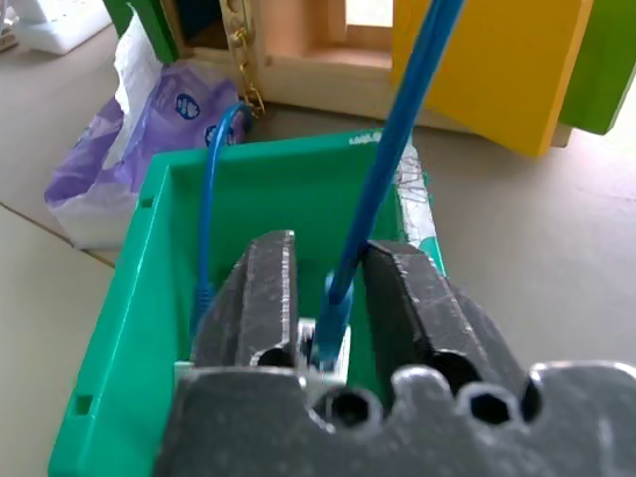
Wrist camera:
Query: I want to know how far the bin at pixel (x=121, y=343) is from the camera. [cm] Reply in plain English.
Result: From the viewpoint of this photo, the bin at pixel (x=121, y=343) is 15.5 cm away.
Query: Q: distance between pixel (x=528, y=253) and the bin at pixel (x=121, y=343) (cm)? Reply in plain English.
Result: The Euclidean distance from pixel (x=528, y=253) to the bin at pixel (x=121, y=343) measures 21.1 cm.
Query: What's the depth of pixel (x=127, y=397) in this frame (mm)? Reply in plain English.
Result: Along the camera's viewing axis, pixel (x=127, y=397) is 152 mm out.
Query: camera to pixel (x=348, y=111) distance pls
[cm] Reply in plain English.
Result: The camera sees pixel (x=348, y=111) at a depth of 34.3 cm.
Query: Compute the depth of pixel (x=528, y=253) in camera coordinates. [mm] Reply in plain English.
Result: The z-distance from the camera to pixel (x=528, y=253) is 258 mm.
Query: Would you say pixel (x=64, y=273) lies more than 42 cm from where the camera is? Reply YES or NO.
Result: NO
